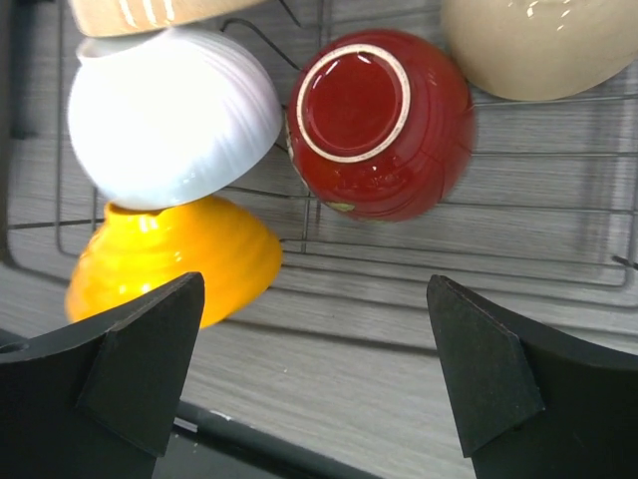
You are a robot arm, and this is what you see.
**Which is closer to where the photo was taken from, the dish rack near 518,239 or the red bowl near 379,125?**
red bowl

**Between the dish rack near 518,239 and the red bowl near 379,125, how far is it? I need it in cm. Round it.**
12

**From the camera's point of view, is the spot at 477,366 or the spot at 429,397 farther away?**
spot at 429,397

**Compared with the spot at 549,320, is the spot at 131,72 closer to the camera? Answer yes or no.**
yes

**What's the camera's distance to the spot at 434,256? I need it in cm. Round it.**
26

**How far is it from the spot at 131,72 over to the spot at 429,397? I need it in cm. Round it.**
26

